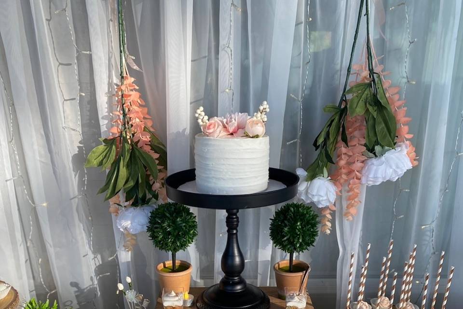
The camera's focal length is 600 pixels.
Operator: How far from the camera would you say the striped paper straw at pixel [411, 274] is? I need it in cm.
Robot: In this image, the depth of the striped paper straw at pixel [411, 274] is roughly 128.6 cm.
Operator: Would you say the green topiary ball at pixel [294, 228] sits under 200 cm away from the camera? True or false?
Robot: True.
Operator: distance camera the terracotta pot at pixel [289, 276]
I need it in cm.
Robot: Looking through the camera, the terracotta pot at pixel [289, 276] is about 129.9 cm away.
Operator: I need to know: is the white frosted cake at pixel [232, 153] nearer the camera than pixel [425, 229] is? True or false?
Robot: True.
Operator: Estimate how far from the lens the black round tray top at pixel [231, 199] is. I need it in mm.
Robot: Looking through the camera, the black round tray top at pixel [231, 199] is about 1116 mm away.
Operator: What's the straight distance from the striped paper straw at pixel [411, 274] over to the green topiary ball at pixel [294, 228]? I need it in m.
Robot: The distance from the striped paper straw at pixel [411, 274] to the green topiary ball at pixel [294, 228] is 0.275 m.
